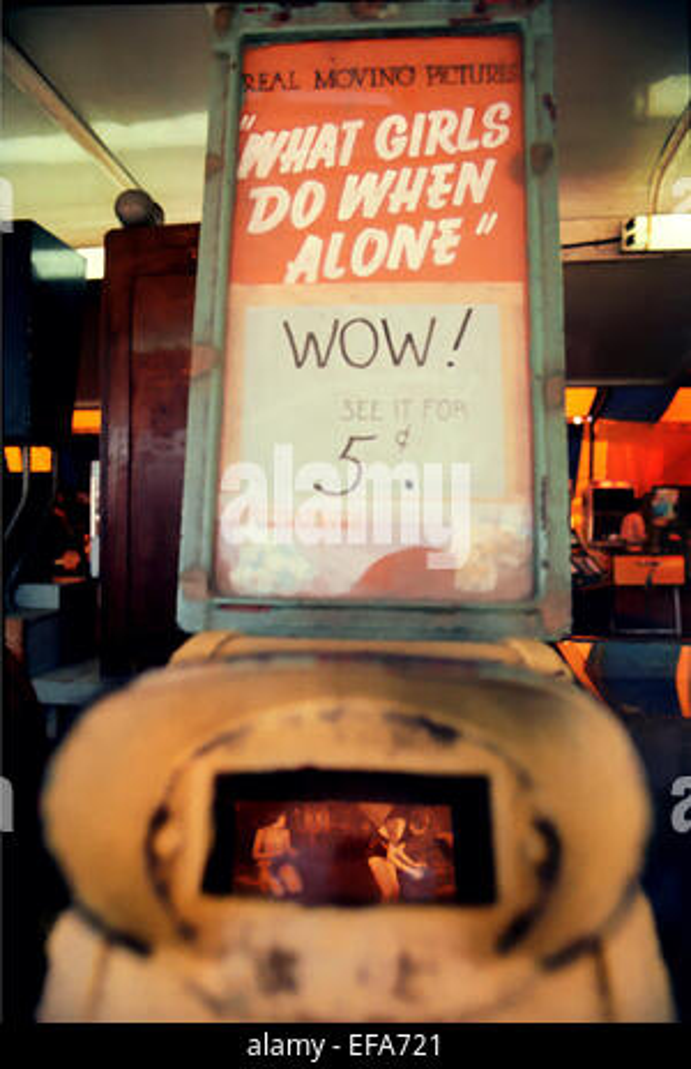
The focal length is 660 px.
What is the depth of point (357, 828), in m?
0.36
